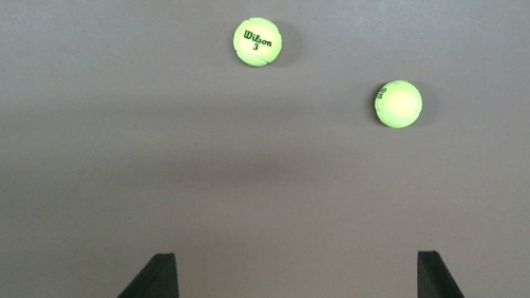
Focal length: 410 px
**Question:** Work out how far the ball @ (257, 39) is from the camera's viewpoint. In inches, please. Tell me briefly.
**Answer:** It's roughly 22.1 inches from the lens.

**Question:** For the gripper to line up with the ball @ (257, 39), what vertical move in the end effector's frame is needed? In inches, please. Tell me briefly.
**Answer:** Estimate: 4.3 inches up.

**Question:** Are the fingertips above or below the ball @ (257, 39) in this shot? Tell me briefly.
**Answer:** In the shot, the fingertips are below the ball @ (257, 39).

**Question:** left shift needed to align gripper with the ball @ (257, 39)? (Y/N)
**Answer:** Y.

